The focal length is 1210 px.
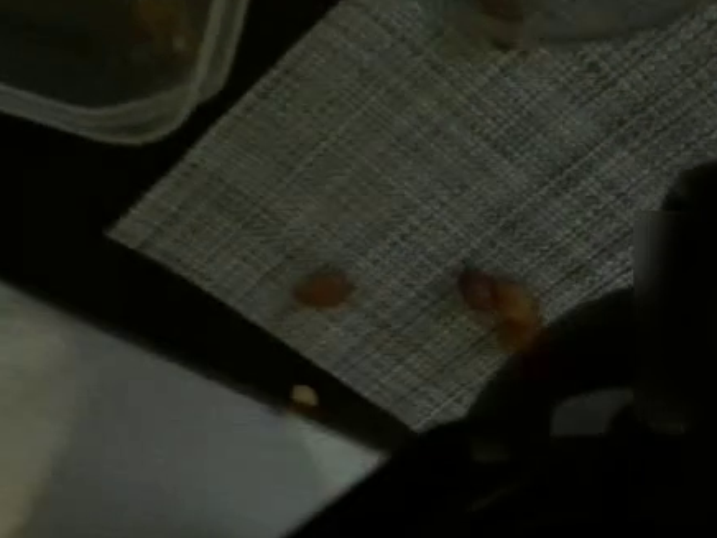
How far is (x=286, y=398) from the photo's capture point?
1.313 ft

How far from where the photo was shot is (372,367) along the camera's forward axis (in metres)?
0.382

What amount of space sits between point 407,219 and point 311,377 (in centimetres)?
7.6

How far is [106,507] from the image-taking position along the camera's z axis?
1.310ft

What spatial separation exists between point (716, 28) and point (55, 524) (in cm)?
25.4

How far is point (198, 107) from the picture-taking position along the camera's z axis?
32.4 centimetres

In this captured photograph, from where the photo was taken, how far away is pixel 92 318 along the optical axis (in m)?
0.387

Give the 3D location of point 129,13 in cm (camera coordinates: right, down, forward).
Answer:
(-5.4, -6.2, 30.1)

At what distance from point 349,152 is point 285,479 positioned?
135 mm

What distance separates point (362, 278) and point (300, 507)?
10.0 centimetres

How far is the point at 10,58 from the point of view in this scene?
0.998ft

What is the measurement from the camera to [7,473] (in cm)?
39.1

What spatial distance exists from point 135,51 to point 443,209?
9.1 cm

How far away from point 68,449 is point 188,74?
149 mm

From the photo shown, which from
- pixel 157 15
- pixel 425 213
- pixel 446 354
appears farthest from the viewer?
pixel 446 354

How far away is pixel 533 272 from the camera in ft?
1.135

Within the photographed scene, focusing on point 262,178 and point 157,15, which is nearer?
point 157,15

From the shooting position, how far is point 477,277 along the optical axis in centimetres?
35.0

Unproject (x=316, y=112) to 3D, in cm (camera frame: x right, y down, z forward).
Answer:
(-1.0, -4.1, 32.0)

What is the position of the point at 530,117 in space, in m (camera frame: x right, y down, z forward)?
(0.045, -0.039, 0.310)

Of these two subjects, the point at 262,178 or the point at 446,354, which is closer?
the point at 262,178

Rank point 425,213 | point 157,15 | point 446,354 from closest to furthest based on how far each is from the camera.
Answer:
1. point 157,15
2. point 425,213
3. point 446,354
